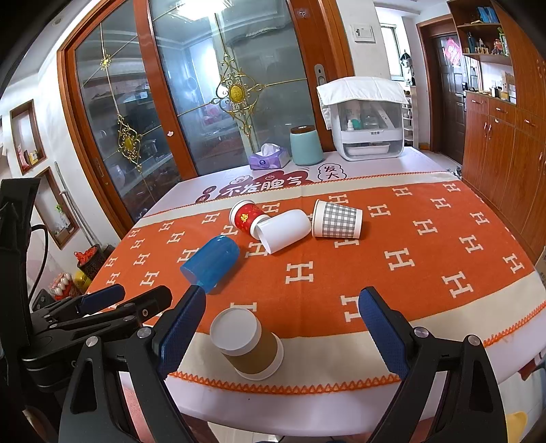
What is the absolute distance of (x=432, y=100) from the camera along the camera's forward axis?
2.063 m

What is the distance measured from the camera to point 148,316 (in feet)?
0.399

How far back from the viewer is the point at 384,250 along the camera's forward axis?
34.4cm

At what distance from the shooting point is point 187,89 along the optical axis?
707 mm

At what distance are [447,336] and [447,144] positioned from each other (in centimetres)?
347.7

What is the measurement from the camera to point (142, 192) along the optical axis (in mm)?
1284

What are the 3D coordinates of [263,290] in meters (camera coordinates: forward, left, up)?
(0.338, 0.031, -0.093)

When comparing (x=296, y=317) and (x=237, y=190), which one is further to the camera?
(x=237, y=190)

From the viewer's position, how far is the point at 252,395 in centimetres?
20.4

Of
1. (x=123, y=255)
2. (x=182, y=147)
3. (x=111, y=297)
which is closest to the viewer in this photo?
(x=111, y=297)

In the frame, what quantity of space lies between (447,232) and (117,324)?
1.630ft

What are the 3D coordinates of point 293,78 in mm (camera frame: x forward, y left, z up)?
(685, -47, 640)

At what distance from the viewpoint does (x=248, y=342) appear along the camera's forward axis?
0.185 meters

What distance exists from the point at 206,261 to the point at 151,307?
0.220 metres

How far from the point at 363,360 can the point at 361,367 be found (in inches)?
0.40

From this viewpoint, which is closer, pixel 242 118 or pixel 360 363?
pixel 360 363

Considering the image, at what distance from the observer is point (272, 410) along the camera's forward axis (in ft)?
0.602
